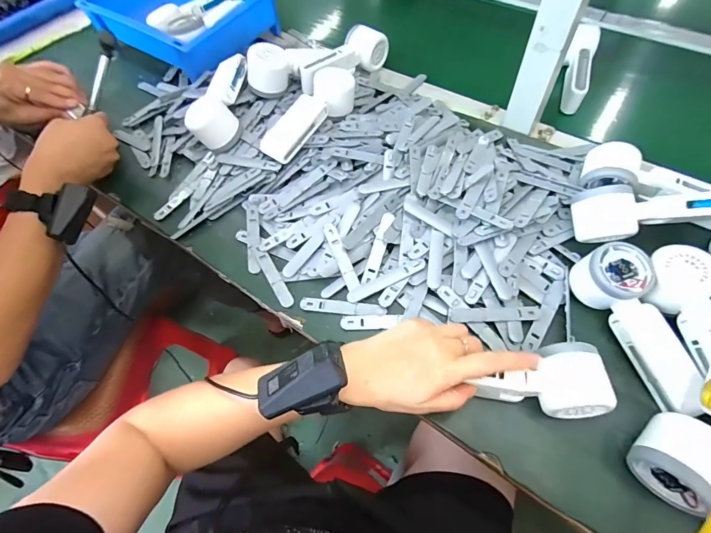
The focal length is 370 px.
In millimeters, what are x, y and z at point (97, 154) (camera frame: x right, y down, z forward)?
(-347, -151, 493)

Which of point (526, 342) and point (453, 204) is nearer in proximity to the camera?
point (526, 342)

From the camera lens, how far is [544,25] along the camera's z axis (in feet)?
1.349

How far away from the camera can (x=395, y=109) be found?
0.532 meters

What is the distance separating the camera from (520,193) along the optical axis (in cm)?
44.6

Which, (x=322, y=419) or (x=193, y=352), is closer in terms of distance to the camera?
(x=193, y=352)

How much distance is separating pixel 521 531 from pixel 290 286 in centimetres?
80.7

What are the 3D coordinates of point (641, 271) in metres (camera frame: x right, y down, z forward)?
(0.282, 0.005, 0.361)

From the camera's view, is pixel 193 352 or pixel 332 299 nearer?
pixel 332 299

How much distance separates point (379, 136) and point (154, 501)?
467 mm

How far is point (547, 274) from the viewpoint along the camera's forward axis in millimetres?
412

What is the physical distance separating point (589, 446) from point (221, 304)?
1.153 metres

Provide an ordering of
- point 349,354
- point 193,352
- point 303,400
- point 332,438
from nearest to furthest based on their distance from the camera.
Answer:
point 303,400 < point 349,354 < point 193,352 < point 332,438

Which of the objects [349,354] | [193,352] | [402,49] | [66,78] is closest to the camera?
[349,354]

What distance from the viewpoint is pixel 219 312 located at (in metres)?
1.266

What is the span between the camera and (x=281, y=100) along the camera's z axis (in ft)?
1.851

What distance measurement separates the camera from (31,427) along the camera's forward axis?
56.7cm

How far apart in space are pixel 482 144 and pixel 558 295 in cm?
22.9

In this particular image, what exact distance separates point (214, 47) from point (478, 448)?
696 millimetres

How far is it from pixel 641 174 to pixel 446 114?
0.267 metres

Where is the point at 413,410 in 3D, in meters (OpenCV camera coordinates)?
(0.049, 0.119, 0.303)

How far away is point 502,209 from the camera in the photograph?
0.422 meters

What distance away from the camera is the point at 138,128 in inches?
23.56
